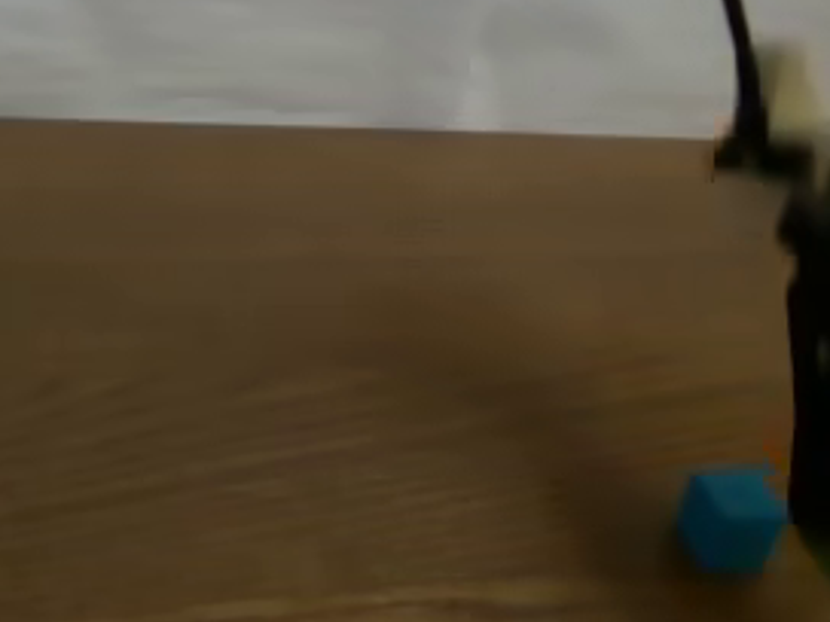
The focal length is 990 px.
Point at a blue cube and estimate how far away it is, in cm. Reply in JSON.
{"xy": [727, 513], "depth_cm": 34.3}
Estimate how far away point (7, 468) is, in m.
0.351
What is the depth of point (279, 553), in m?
0.334
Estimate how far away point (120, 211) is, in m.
0.526
